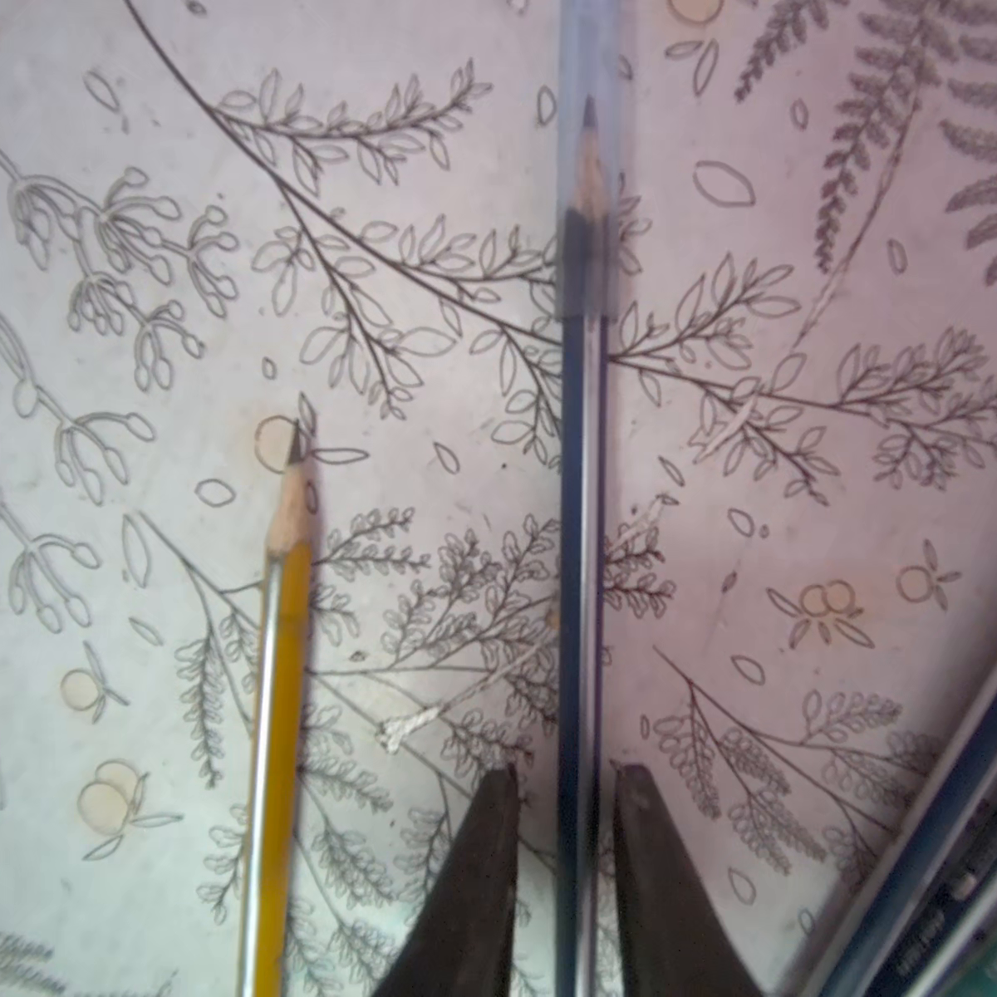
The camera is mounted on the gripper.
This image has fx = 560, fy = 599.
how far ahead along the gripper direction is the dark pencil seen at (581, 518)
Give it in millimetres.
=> It's 18 mm.
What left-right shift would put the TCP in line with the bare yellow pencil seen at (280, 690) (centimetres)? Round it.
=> Around 5 cm to the left.
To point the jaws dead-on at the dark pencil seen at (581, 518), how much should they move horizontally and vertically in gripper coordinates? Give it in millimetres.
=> It's 2 mm to the right and 43 mm up.
